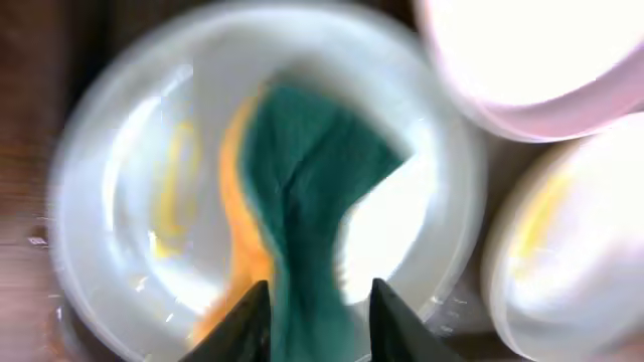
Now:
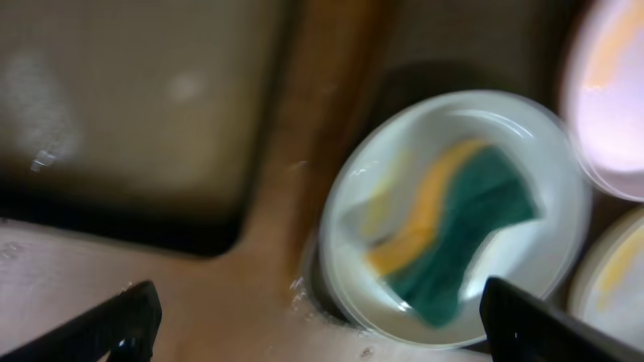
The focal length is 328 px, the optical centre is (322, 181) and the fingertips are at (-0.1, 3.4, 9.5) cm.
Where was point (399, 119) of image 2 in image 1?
[146, 57]
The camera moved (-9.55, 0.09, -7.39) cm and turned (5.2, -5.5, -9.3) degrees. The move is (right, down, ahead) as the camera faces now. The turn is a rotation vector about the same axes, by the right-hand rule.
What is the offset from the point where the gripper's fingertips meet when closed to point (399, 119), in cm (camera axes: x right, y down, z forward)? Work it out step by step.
In image 1: (146, 57)
Lens distortion: small
Without the rotation = (146, 57) rotated by (-5.2, 5.5, 9.3) degrees = (207, 72)
Shift in x = 207 − 399 = -192 px
Pixels from centre = 207 − 322 = -115 px
Depth = (focal length × move right − pixels from centre × move ahead) / shift = (328 × (-9.55) − (-115) × (-7.39)) / (-192) = (-3132.4 − 849.85) / (-192) = -3982.25 / (-192) = 20.7 cm
Right of the camera = (x − centre x) × depth / focal length = (399 − 322) × 20.7 / 328 = 4.9 cm
Down from the camera = (y − centre y) × depth / focal length = (119 − 181) × 20.7 / 328 = -3.9 cm
From the fingertips = (right, down, depth) − fingertips = (4.9, -3.9, 20.7) − (-0.1, 3.4, 9.5) = (5.0, -7.3, 11.2) cm
Between the fingers? no
